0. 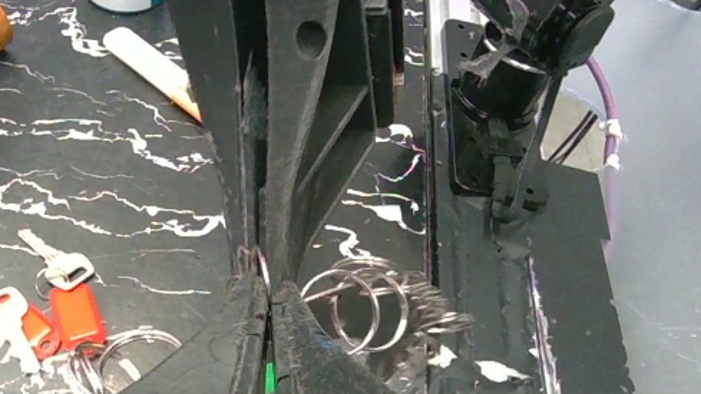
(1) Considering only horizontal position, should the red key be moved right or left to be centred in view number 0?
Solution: right
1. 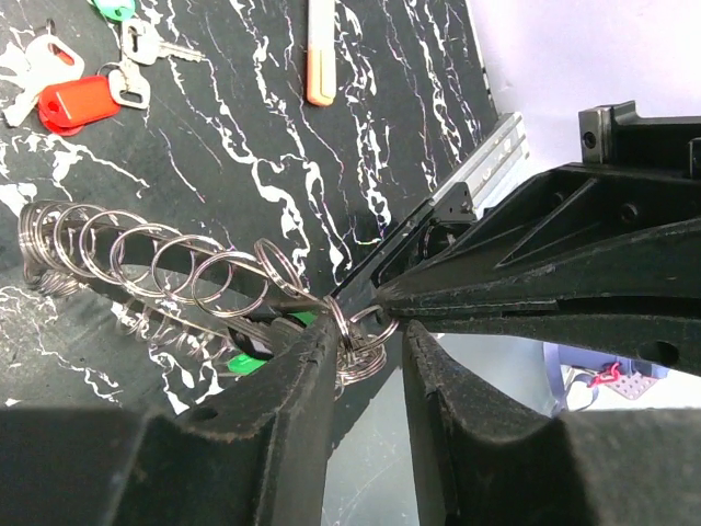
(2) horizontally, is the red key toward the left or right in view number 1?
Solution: left
